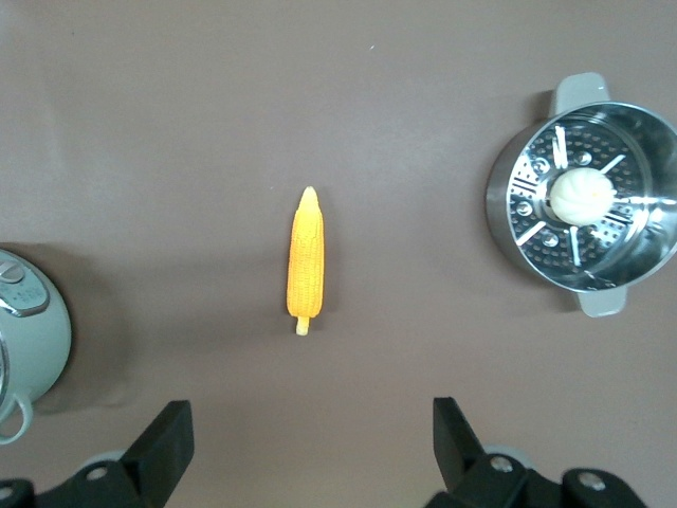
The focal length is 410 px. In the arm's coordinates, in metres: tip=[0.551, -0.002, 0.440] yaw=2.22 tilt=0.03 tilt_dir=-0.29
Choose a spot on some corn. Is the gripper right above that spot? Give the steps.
Corn: at (304, 277)
Where the gripper would land: (337, 257)
Gap right in the image ≈ -0.044 m
Gap up in the image ≈ -0.022 m
Image right, in the arm's axes = (cos(yaw), sin(yaw)) = (cos(2.22), sin(2.22)) = (-0.605, 0.797)
Image up, in the arm's axes = (-sin(yaw), cos(yaw)) = (-0.797, -0.605)
Move = gap right · image right + gap up · image up = -0.044 · (-0.605, 0.797) + (-0.022) · (-0.797, -0.605) = (0.044, -0.022) m
Goal = tip + move = (0.551, -0.002) + (0.044, -0.022) = (0.595, -0.024) m
Distance to move = √(0.044² + (-0.022)²) = 0.049 m
Lined up (within 0.02 m)? 0.049 ≥ 0.02, so no
